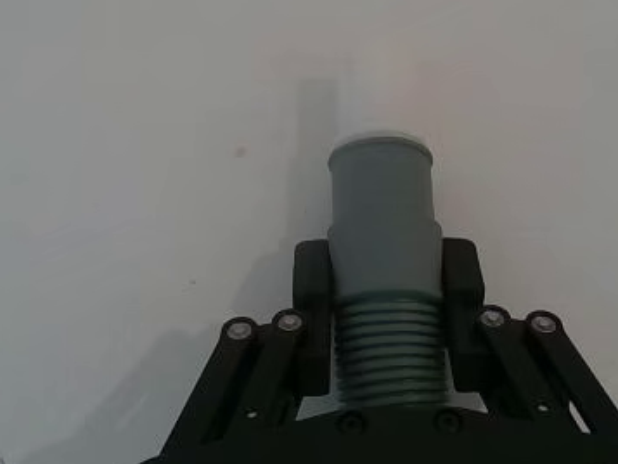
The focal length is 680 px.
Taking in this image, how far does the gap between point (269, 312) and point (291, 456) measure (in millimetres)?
74

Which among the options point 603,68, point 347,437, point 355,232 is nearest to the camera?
point 347,437

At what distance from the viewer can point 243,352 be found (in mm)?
149

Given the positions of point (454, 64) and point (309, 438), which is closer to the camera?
point (309, 438)

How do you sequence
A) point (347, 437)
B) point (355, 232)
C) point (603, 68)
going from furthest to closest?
1. point (603, 68)
2. point (355, 232)
3. point (347, 437)

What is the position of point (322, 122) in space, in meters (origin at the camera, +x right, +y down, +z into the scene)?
(0.004, -0.033, 0.205)

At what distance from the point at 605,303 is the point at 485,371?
5.2cm

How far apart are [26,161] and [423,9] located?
13.2 centimetres

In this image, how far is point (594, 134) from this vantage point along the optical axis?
0.642 ft

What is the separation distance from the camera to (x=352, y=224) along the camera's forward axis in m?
0.164

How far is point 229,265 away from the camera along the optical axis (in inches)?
7.50

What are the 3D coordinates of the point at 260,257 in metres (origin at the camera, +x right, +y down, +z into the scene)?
(-0.013, 0.007, 0.191)

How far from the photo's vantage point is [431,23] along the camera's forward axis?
215mm

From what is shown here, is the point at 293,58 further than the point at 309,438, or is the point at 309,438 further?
the point at 293,58

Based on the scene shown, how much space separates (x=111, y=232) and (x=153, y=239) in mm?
12

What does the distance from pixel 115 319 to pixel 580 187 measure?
13.4 cm

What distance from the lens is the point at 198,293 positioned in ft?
0.617

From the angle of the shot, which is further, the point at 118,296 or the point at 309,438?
the point at 118,296

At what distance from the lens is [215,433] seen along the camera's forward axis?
0.439 feet

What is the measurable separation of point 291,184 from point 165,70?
5.8 cm

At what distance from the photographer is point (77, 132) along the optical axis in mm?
210

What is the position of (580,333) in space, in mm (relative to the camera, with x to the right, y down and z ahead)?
(70, 26, 173)

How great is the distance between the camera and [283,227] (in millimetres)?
194
